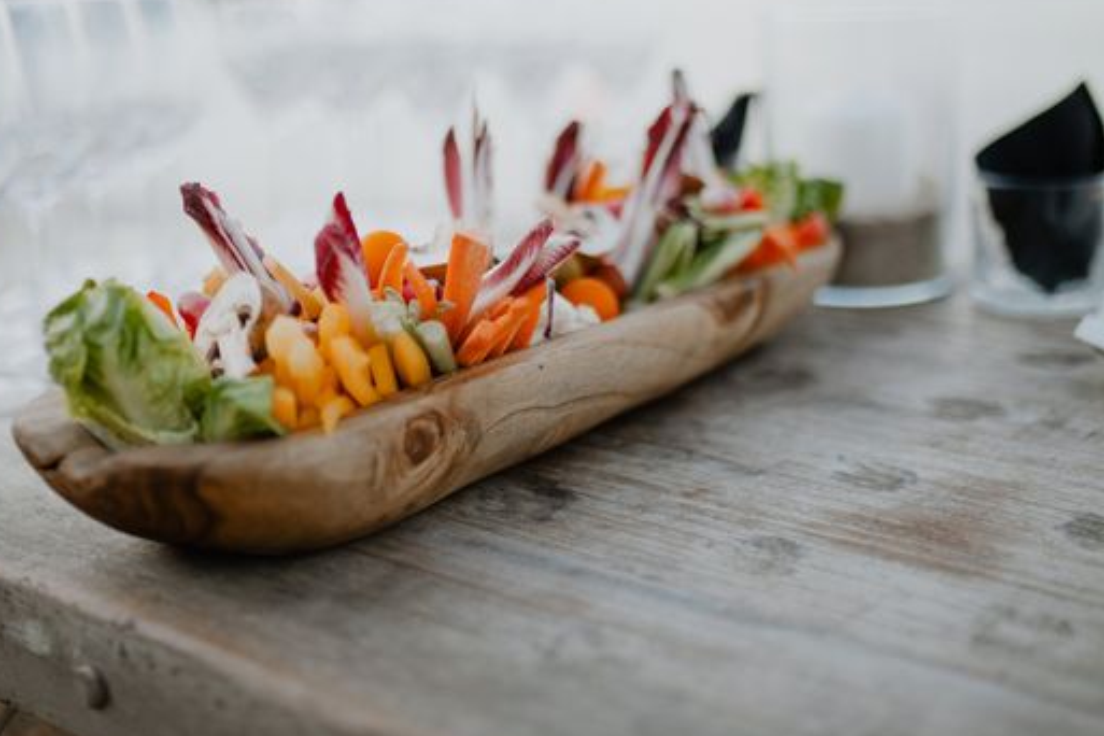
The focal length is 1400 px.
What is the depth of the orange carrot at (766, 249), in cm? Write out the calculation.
Endpoints: (737, 267), (797, 252)
Real size ≈ 4.3 cm
Size in pixels = √((797 − 737)² + (267 − 252)²) = 62 px
Depth = focal length × real size / size in pixels = 1400 × 4.3 / 62 = 97.1 cm
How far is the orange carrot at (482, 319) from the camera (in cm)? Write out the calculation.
Endpoints: (461, 333), (511, 299)
Real size ≈ 3.2 cm
Size in pixels = √((511 − 461)² + (333 − 299)²) = 60 px
Depth = focal length × real size / size in pixels = 1400 × 3.2 / 60 = 74.7 cm
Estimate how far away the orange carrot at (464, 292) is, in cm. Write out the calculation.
Endpoints: (474, 237), (451, 340)
Real size ≈ 5.6 cm
Size in pixels = √((474 − 451)² + (340 − 237)²) = 106 px
Depth = focal length × real size / size in pixels = 1400 × 5.6 / 106 = 74.0 cm
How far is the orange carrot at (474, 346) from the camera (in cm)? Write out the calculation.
Endpoints: (489, 322), (463, 367)
Real size ≈ 2.8 cm
Size in pixels = √((489 − 463)² + (367 − 322)²) = 52 px
Depth = focal length × real size / size in pixels = 1400 × 2.8 / 52 = 75.4 cm
